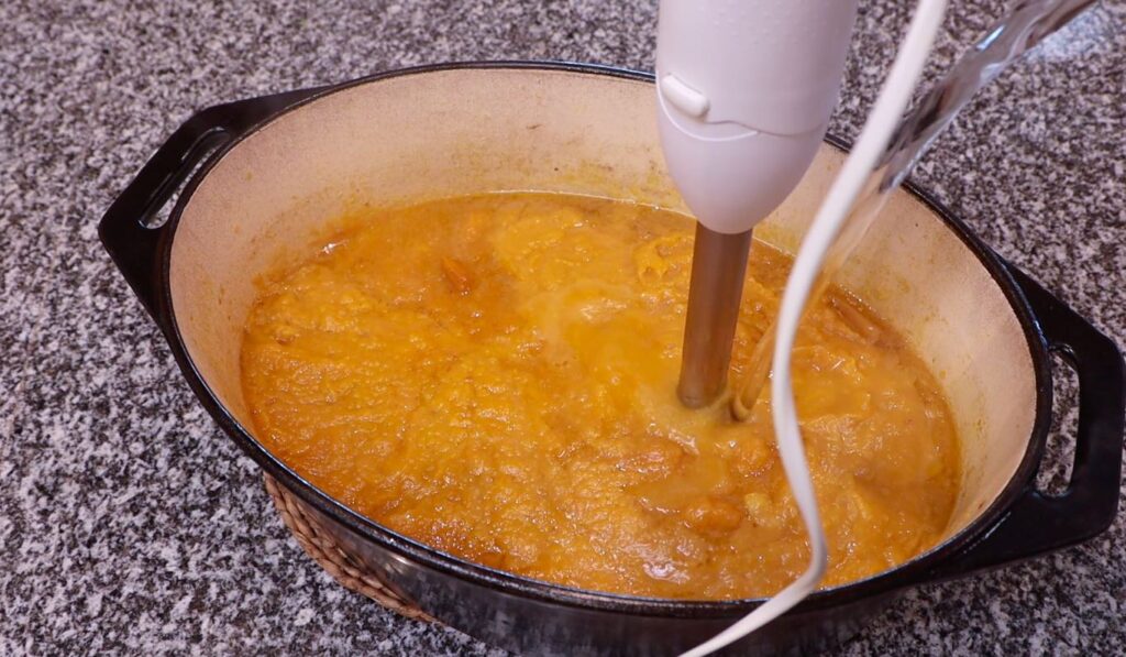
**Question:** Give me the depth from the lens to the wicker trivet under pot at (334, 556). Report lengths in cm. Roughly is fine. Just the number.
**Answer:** 61

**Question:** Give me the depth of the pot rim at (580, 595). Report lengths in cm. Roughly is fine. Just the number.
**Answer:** 49

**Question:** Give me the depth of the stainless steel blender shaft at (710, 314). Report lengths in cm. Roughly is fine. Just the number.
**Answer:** 56

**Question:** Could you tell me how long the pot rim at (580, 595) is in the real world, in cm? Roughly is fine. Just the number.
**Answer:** 29

